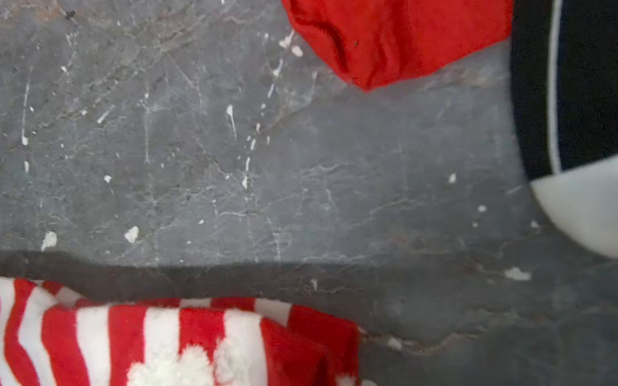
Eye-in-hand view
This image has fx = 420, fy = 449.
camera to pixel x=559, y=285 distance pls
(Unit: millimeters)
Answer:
About 117 millimeters
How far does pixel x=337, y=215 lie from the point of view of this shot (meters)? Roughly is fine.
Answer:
About 0.14 meters
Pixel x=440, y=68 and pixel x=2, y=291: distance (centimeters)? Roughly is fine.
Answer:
About 19 centimeters
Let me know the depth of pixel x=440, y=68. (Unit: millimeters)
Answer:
About 135 millimeters
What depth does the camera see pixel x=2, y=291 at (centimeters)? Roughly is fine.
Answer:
About 17 centimeters
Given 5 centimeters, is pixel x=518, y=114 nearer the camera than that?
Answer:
No
